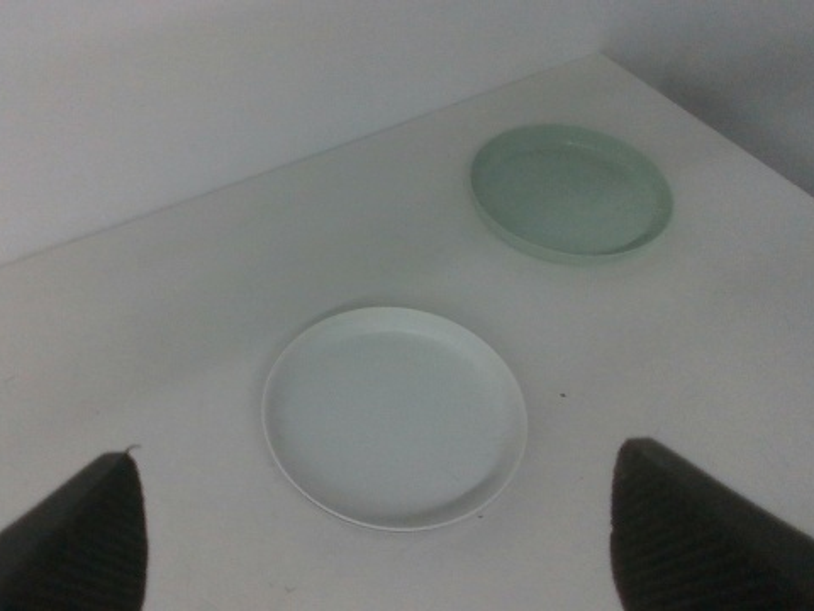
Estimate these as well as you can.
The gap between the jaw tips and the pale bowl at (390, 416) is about 0.445 m.
